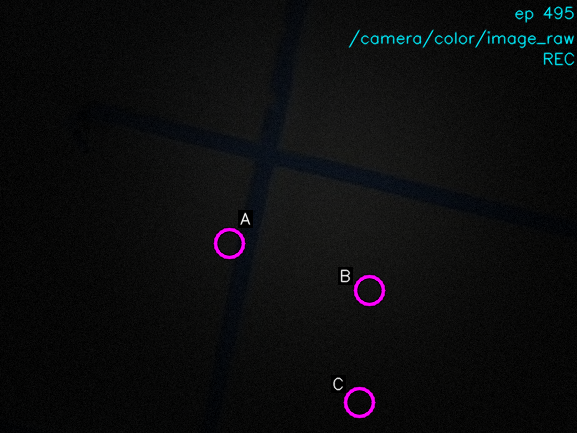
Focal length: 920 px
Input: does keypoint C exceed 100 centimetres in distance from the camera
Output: no
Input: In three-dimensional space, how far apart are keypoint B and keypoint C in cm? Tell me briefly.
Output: Estimated: 8.3 centimetres.
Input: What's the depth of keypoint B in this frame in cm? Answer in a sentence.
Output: It's about 47.7 centimetres away.
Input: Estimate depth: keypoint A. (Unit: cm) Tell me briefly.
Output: Estimated at 47.3 centimetres.
